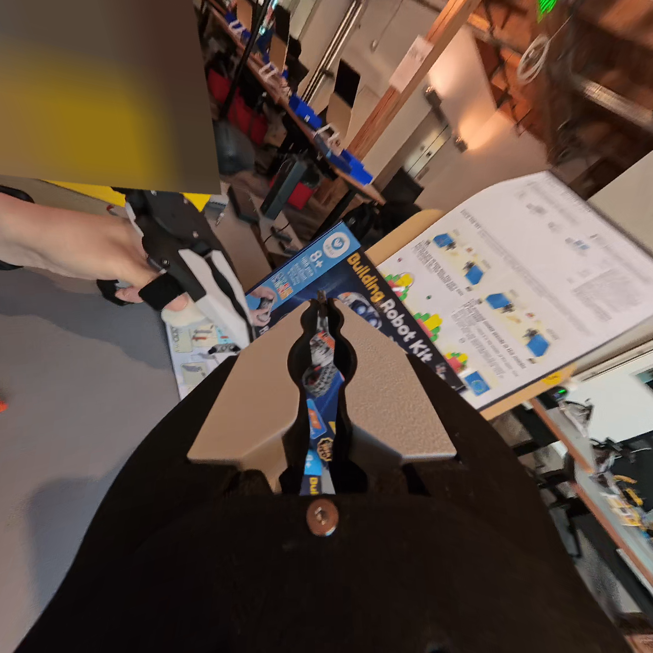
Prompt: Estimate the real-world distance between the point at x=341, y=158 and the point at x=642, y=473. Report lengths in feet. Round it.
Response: 11

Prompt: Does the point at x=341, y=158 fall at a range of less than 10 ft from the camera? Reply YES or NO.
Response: YES.

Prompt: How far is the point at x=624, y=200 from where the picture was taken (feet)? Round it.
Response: 11

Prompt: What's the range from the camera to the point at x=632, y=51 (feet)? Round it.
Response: 11

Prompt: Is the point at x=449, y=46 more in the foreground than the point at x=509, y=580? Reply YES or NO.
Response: NO.

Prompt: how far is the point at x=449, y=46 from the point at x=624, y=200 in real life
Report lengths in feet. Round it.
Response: 13

